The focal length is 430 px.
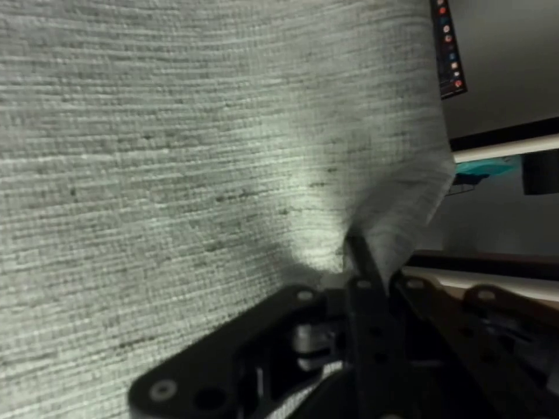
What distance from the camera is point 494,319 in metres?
0.112

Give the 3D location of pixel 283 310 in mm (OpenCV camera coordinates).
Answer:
(1, 26, 112)

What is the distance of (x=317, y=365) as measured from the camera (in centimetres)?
12.3

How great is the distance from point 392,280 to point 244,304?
0.070 metres

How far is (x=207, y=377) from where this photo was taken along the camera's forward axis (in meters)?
0.090

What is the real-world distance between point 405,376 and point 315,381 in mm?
45

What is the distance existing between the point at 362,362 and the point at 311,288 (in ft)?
0.124

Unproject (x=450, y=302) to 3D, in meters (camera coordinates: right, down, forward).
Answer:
(0.046, 0.025, 0.113)

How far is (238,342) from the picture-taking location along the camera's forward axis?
100 millimetres

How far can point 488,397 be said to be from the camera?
7.6 cm

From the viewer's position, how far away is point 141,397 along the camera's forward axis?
84 millimetres

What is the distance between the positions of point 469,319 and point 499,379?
22 millimetres

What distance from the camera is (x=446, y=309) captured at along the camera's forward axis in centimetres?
10.8

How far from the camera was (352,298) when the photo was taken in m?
0.116

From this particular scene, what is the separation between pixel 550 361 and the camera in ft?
0.337

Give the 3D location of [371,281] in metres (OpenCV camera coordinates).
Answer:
(0.027, 0.021, 0.127)
